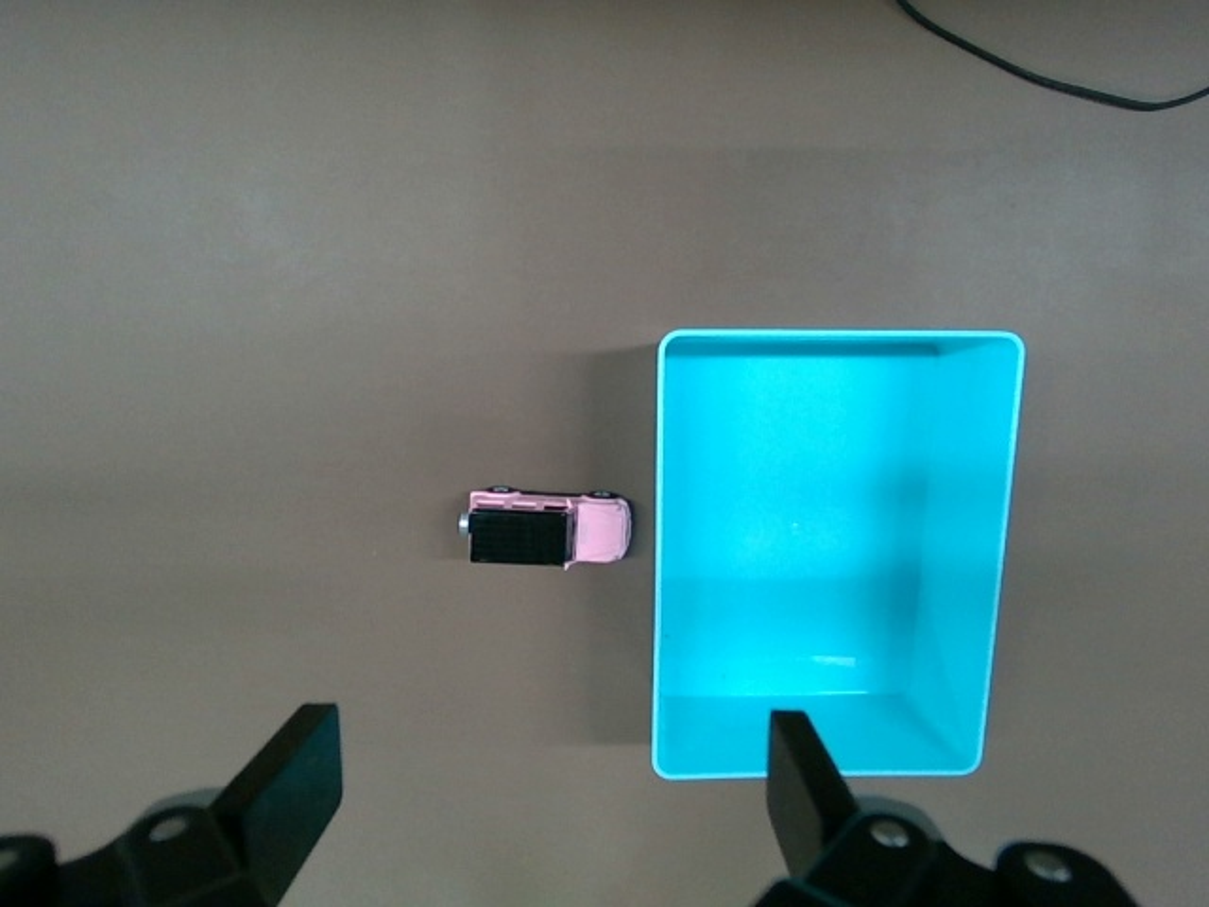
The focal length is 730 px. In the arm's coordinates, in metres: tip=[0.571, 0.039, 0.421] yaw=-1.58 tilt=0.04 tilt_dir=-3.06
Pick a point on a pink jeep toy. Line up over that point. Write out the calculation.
Pink jeep toy: at (514, 528)
Where the gripper would land: (588, 447)
Gap right in the picture ≈ -0.056 m
Gap up in the picture ≈ -0.053 m
Picture right, in the arm's axes = (cos(yaw), sin(yaw)) = (cos(-1.58), sin(-1.58)) = (-0.009, -1.000)
Picture up, in the arm's axes = (-sin(yaw), cos(yaw)) = (1.000, -0.009)
Move = gap right × picture right + gap up × picture up = -0.056 × (-0.009, -1.000) + (-0.053) × (1.000, -0.009) = (-0.052, 0.056) m
Target = tip + move = (0.571, 0.039) + (-0.052, 0.056) = (0.519, 0.095) m
Length of the move = √((-0.052)² + 0.056²) = 0.076 m
Lined up before the move (within 0.02 m)? 0.076 ≥ 0.02, so no
